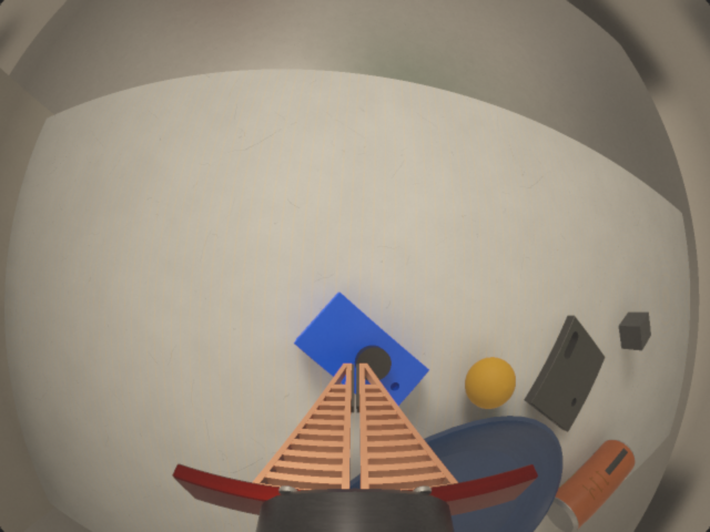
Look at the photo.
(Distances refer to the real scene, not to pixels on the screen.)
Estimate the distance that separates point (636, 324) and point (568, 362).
13.6 cm
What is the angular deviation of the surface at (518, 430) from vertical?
59 degrees
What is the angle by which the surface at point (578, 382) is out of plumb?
90 degrees
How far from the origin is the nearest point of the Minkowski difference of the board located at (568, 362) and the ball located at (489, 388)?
4.7 cm
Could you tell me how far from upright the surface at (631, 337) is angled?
0 degrees
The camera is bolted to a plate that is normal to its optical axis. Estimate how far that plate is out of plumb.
80 degrees
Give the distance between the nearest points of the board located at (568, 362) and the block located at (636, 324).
5.8 cm
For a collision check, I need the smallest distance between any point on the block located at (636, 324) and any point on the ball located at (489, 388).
21.6 cm
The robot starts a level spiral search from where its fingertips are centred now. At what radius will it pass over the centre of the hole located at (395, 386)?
3.9 cm
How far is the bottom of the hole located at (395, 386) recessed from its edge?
0.6 cm
